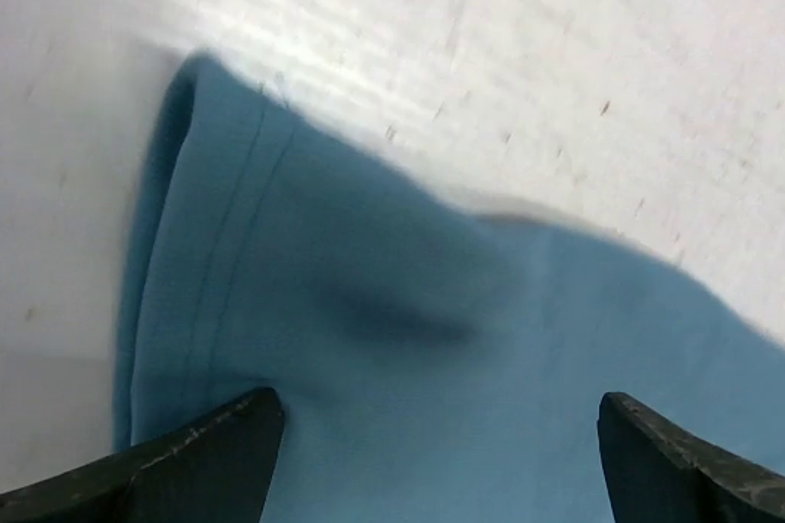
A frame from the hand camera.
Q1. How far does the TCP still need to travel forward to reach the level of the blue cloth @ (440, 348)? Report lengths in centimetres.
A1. 2.7

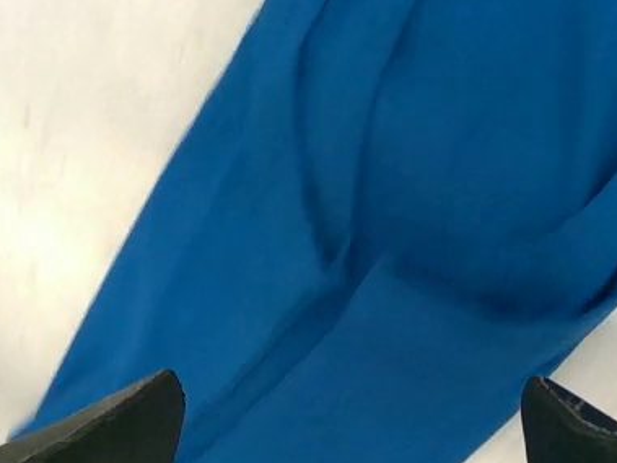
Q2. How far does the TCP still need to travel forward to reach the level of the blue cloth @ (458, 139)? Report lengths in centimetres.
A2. 14.6

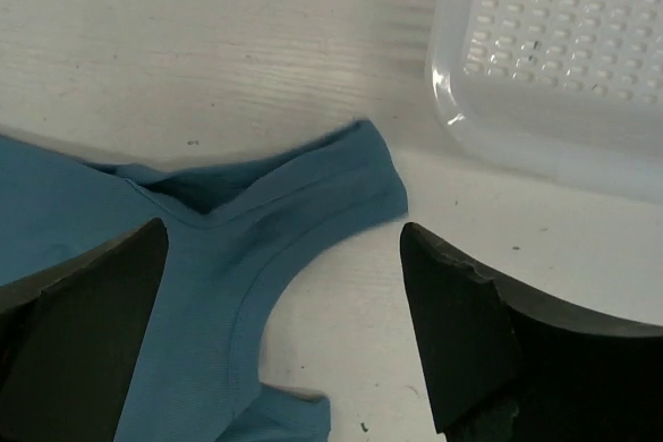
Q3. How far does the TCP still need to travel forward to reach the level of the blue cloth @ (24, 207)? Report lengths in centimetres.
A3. 9.0

